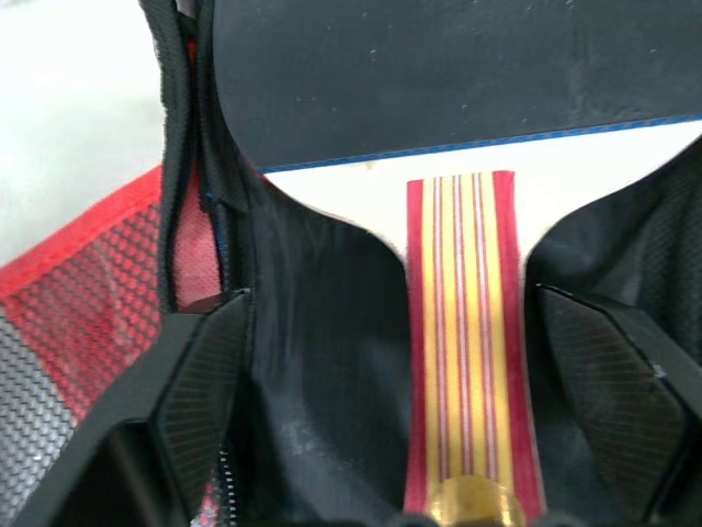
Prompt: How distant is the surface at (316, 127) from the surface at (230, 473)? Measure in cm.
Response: Close to 9.1 centimetres.

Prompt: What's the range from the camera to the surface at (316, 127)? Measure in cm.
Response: Roughly 11.3 centimetres from the viewpoint.

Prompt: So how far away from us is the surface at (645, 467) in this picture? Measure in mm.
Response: Close to 68 millimetres.

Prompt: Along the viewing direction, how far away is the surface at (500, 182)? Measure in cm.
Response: Maybe 10.0 centimetres.

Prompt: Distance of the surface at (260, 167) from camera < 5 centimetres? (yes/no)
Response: No.

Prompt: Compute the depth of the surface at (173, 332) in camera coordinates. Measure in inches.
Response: Approximately 3.0 inches.

